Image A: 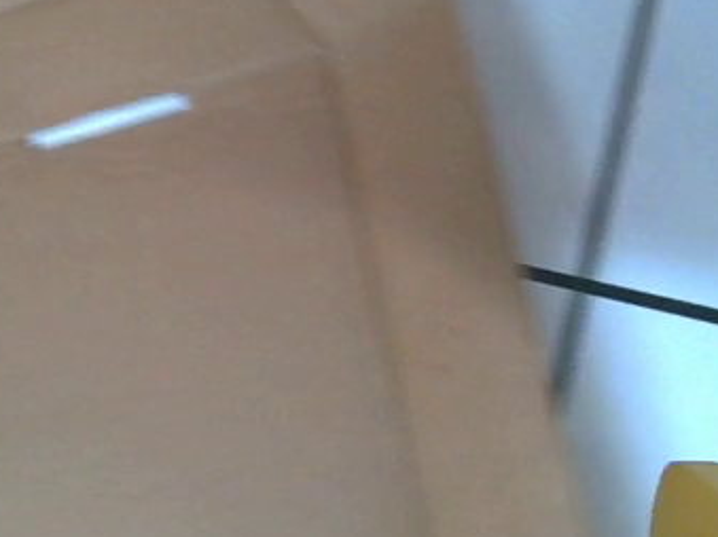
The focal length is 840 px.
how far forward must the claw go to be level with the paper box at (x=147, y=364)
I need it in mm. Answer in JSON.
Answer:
{"result_mm": 134}
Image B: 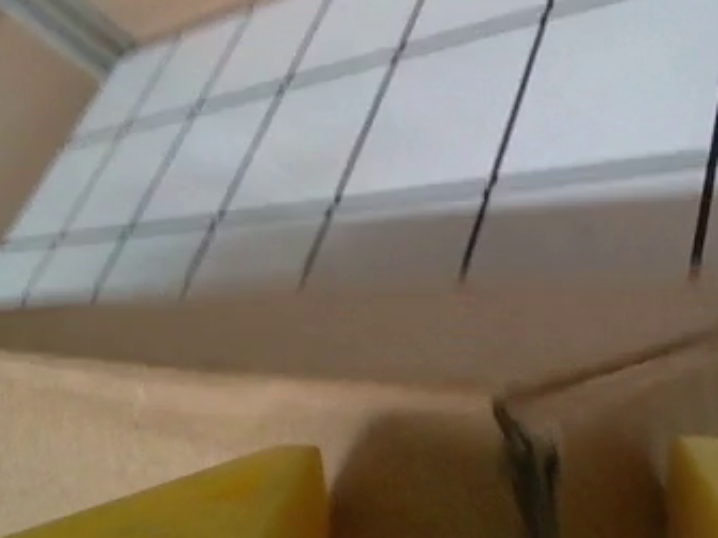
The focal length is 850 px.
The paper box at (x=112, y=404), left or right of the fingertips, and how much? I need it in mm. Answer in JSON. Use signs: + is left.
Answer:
{"left_mm": 56}
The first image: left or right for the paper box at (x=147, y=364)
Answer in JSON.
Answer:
{"result": "left"}
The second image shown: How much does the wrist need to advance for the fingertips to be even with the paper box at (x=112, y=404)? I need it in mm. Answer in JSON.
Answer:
{"result_mm": 29}
